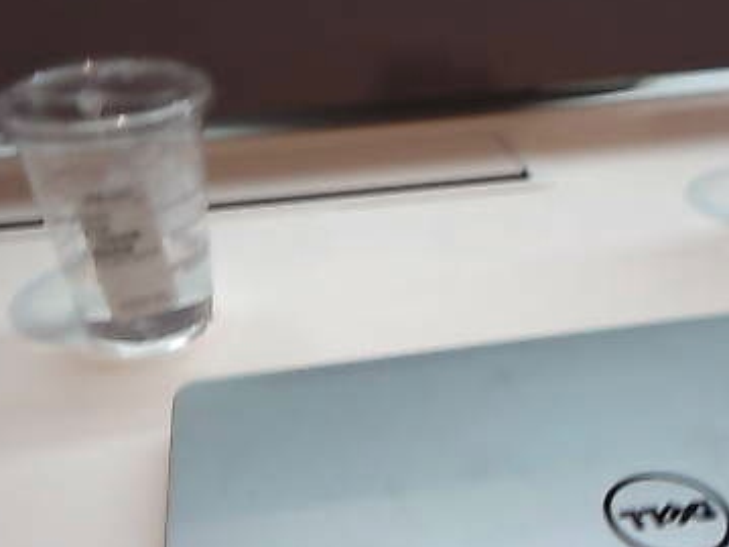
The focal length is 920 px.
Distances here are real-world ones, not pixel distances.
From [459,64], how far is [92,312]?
377mm

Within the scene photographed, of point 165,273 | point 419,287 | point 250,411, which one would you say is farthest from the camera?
point 419,287

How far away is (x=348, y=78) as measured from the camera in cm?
69.5

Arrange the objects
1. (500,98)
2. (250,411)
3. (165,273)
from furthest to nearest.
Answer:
1. (500,98)
2. (165,273)
3. (250,411)

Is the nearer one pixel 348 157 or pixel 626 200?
pixel 626 200

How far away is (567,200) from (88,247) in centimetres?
30.1

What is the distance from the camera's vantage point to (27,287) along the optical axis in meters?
0.511

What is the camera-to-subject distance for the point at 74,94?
0.416m

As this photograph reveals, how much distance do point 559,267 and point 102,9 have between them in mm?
371

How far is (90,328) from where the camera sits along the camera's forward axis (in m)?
0.443

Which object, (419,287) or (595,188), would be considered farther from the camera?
(595,188)

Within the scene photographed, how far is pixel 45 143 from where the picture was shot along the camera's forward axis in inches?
15.13

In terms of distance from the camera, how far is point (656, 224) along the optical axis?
0.537 m

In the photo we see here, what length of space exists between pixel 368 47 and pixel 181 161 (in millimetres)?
312

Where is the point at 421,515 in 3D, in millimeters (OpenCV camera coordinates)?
(19, 80, 306)

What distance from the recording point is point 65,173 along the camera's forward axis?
391 mm

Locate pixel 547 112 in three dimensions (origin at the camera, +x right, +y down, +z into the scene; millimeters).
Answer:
(143, -126, 722)

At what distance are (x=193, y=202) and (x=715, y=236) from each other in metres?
0.292

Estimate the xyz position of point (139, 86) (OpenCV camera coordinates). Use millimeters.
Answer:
(-102, -85, 421)

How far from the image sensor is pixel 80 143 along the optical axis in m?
0.382

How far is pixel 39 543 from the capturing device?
33.3 cm

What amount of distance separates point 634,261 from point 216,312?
226 millimetres

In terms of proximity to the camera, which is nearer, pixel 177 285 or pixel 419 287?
pixel 177 285
